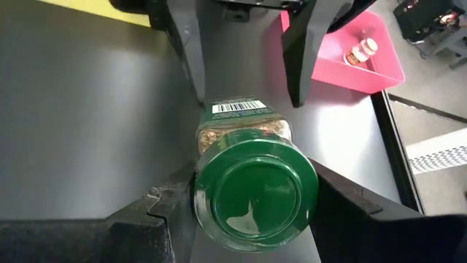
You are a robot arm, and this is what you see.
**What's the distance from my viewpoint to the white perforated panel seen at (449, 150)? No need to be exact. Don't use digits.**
One thousand one hundred sixty-six millimetres.

